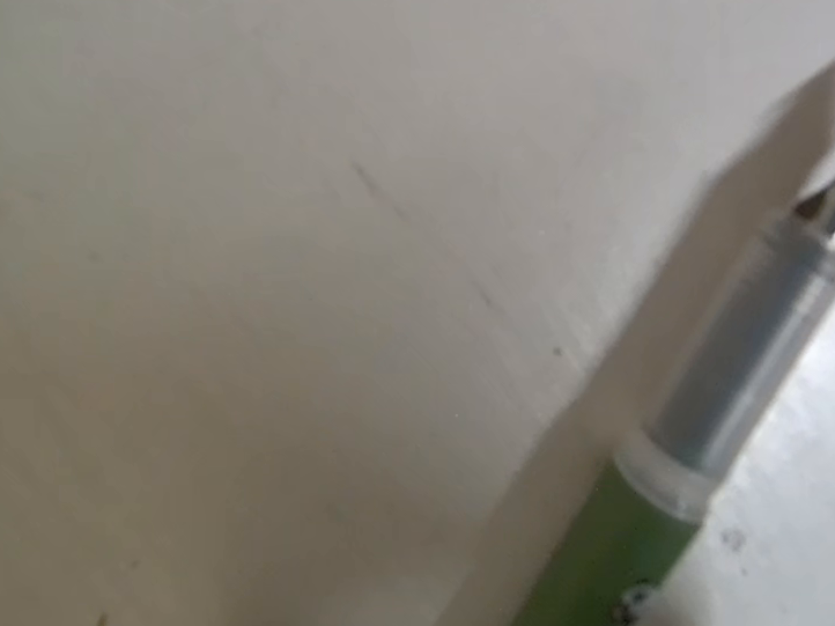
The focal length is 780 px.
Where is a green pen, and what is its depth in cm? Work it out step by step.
Position in the image: (635, 529)
Edges: (577, 514), (668, 571)
Size in the image = √((668 - 577)² + (571 - 514)²) = 107 px
Actual size ≈ 1.3 cm
Distance from the camera = focal length × actual size / size in the image = 780 × 1.3 / 107 = 9.5 cm
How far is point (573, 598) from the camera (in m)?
0.092
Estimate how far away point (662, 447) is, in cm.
9.0
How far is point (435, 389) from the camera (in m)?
0.086
